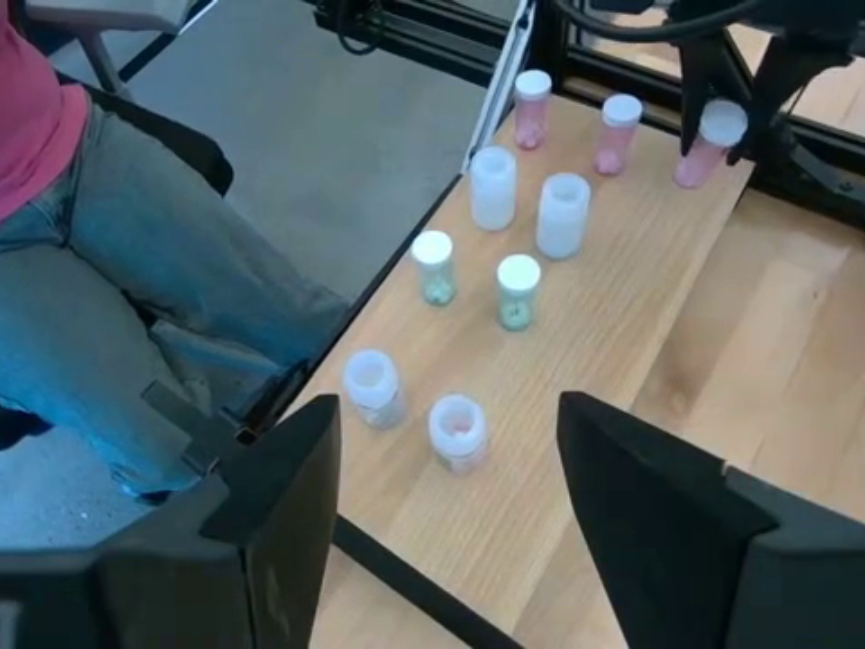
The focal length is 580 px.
> Pretend the robot grabs the small bottle near [723, 125] and brings it to the white-topped bottle near [460, 433]. Does the gripper carry it left or right in the frame?
Left
> Across the image, toward the pinkish medicine bottle near [532, 87], which way does the small bottle near [723, 125] need to go? Left or right?
Left
> Which direction on screen, down or up, brings the white-topped bottle near [460, 433] to the pinkish medicine bottle near [532, 87]?
Up
> For reaching the small bottle near [723, 125], does the white-topped bottle near [460, 433] go up or down in the picture?
Up
